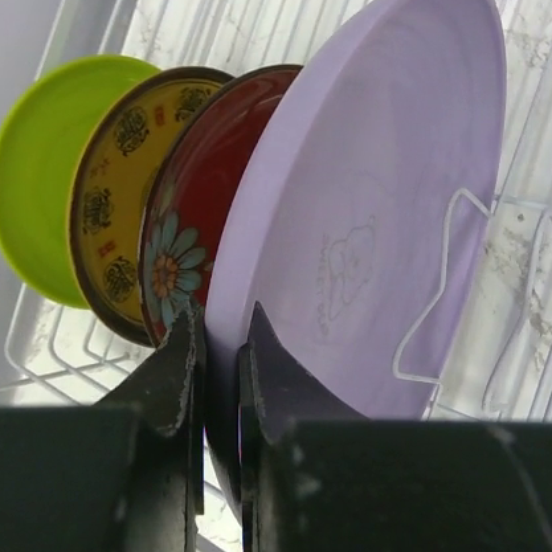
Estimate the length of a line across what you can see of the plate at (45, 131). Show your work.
Real size ≈ 12.3 cm
Edge pixels: (23, 279), (91, 57)
Apparent size = √((91 - 23)² + (279 - 57)²) = 232 px
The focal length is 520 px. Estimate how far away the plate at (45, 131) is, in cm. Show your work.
Distance = focal length × real size / apparent size = 520 × 12.3 / 232 = 27.6 cm
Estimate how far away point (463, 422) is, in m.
0.034
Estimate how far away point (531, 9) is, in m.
0.290
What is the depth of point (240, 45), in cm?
37.9
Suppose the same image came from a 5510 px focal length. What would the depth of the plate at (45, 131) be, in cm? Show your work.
Distance = focal length × real size / apparent size = 5510 × 12.3 / 232 = 292.1 cm
